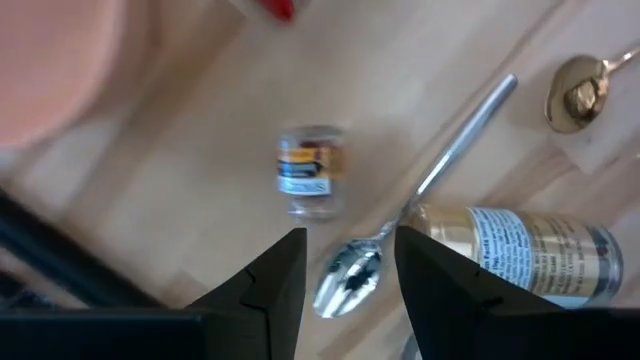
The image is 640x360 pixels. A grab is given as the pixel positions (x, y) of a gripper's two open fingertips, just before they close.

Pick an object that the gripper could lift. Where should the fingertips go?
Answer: [[561, 152], [564, 33]]

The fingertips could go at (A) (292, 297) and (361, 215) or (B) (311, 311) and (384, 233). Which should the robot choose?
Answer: B

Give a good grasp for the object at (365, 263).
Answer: [[306, 309], [394, 240]]

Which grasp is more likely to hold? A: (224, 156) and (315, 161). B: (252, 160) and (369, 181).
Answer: B

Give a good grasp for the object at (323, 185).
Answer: [[267, 167], [357, 172]]

